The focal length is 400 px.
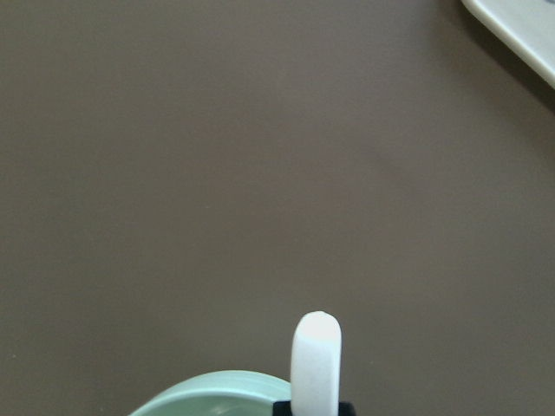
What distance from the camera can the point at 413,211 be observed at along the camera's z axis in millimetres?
202

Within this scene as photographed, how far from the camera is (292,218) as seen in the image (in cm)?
21.1

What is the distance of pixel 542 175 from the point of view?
0.634ft

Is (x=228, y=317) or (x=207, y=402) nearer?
(x=207, y=402)

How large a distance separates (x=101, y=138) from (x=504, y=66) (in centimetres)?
20.9

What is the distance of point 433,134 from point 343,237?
6.7 cm

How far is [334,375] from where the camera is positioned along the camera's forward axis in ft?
0.396

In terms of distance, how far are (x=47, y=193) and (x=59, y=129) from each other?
37 millimetres

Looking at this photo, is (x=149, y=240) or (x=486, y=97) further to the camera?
(x=149, y=240)

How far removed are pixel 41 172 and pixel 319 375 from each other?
0.195 m

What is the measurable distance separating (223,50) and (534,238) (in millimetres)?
182

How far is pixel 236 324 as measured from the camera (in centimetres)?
21.9

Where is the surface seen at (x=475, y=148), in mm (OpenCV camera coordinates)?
(96, -28, 196)

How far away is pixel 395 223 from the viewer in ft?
0.670

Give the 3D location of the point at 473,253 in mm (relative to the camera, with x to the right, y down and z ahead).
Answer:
(97, 23, 200)

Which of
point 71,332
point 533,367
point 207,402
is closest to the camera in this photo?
point 207,402

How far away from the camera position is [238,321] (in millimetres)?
219

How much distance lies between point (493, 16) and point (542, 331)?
153mm

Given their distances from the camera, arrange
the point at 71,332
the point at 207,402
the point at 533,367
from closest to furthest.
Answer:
the point at 207,402, the point at 533,367, the point at 71,332

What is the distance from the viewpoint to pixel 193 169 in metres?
0.215

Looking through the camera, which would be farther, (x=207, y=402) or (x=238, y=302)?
(x=238, y=302)

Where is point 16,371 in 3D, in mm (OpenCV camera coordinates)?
(-157, 99, 239)

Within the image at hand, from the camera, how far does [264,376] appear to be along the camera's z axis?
21.1 centimetres
